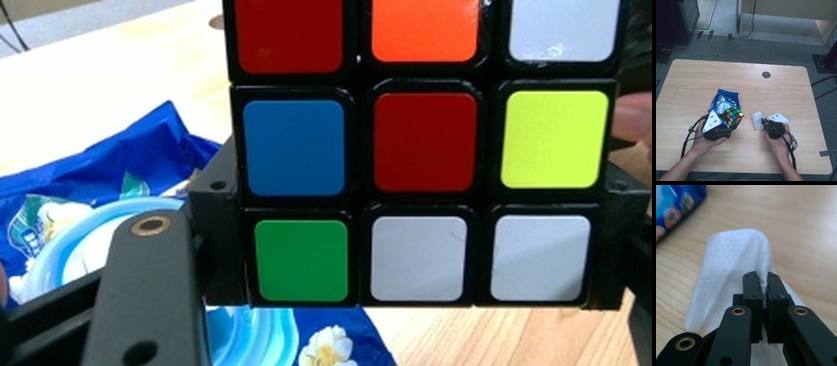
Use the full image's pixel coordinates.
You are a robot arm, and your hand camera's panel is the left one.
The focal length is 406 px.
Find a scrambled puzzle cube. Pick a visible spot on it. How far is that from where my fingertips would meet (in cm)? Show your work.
Where the fingertips would meet: at (391, 165), depth ≈ 11.2 cm
Scrambled puzzle cube: at (421, 118), depth ≈ 6.8 cm
Ahead = object depth - fingertip depth = 6.8 - 11.2 = -4.4 cm
Right of the fingertips ≈ 0.1 cm
Down from the fingertips ≈ -1.0 cm
Total distance = √(ahead² + right² + down²) = √((-4.4)² + 0.1² + (-1.0)²) = 4.5 cm
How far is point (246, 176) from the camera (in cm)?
7.3
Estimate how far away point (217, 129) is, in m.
0.28
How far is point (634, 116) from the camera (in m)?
0.18
